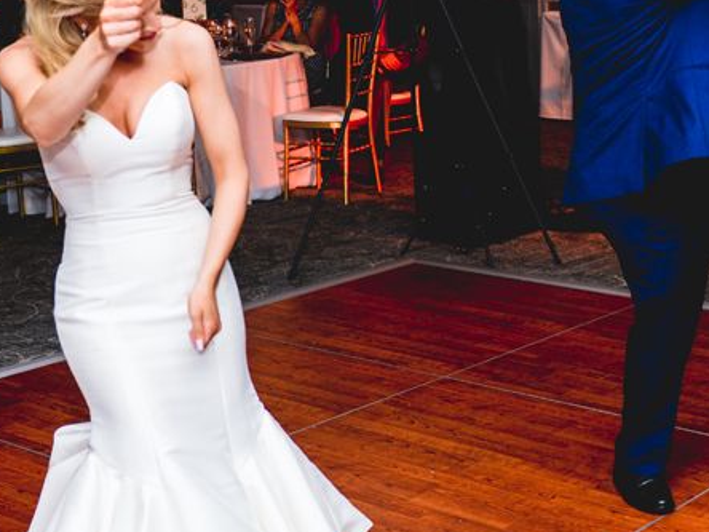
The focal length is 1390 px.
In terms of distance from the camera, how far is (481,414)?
4210 millimetres

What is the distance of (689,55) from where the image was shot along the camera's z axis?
313cm

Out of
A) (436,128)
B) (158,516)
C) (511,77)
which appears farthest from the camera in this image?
(511,77)

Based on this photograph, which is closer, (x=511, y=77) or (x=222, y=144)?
(x=222, y=144)

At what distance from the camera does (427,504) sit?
3.57m

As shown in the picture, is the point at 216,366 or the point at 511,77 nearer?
the point at 216,366

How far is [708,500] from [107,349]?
171 cm

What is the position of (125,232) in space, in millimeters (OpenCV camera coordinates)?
(-386, -59, 2447)

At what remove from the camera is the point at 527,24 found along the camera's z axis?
11.1 metres

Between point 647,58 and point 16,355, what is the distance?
9.31 ft

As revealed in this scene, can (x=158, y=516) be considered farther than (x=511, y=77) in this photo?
No

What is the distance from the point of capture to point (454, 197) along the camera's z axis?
6.46 meters

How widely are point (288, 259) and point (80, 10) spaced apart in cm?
417

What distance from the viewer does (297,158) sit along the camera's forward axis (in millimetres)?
8300

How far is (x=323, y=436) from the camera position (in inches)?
162

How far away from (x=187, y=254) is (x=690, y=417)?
2101mm

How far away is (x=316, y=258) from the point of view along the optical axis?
647cm

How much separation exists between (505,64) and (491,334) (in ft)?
17.8

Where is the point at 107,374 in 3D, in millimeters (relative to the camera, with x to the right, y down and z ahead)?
(-414, 183, 2456)

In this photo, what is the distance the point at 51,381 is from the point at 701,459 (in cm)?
222

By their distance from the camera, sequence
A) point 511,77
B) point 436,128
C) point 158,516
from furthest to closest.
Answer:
point 511,77 > point 436,128 > point 158,516

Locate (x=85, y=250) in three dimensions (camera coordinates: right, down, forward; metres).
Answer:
(-0.46, -0.03, 2.46)

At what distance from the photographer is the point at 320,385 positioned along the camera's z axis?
4587 millimetres
